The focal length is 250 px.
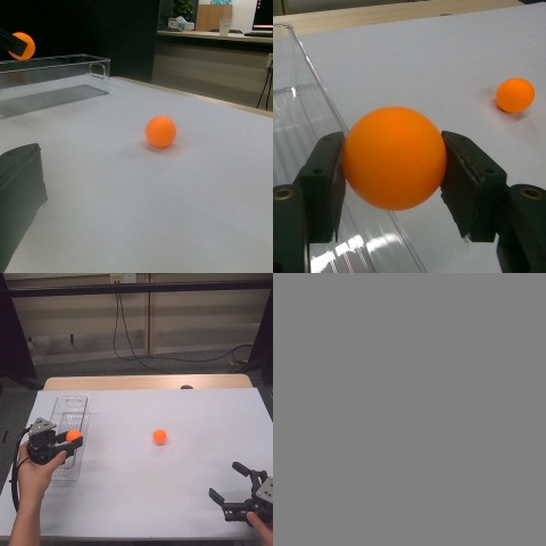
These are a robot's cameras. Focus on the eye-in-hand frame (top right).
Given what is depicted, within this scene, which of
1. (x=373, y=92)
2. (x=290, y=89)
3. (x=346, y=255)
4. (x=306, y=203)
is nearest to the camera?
(x=306, y=203)

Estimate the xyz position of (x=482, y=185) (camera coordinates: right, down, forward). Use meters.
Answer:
(0.020, 0.013, 0.072)

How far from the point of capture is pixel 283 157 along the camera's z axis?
7.96 inches

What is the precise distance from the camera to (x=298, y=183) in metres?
0.07

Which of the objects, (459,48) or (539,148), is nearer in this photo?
(539,148)

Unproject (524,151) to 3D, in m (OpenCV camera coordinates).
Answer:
(0.120, 0.016, 0.285)

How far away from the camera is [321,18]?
0.40 metres

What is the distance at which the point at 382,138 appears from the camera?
71 mm

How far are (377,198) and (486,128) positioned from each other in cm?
23.2

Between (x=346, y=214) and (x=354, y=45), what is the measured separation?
242 mm

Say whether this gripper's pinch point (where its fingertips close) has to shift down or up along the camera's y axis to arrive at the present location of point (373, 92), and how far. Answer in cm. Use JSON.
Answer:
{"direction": "up", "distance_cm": 5.8}

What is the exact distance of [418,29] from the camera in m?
0.40

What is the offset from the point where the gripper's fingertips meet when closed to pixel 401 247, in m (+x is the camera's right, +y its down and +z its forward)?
(0.003, 0.076, 0.072)

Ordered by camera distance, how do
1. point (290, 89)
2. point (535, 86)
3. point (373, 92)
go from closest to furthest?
point (290, 89)
point (373, 92)
point (535, 86)

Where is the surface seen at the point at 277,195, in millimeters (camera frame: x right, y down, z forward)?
(-37, 16, 64)

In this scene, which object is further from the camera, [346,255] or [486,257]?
[486,257]

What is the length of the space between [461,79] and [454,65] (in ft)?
0.10

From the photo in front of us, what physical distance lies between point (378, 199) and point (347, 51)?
0.28m

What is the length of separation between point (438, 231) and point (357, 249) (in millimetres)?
66

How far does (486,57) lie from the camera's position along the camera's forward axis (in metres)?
0.40

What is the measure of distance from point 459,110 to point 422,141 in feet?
0.77

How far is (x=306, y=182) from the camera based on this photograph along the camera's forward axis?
0.07m

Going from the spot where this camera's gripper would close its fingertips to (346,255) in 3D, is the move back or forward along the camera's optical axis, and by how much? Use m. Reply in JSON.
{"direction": "forward", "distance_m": 0.057}

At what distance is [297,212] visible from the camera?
0.191ft

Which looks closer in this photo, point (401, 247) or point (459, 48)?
point (401, 247)

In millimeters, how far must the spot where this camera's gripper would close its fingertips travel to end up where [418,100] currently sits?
189

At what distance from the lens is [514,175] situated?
0.26 meters
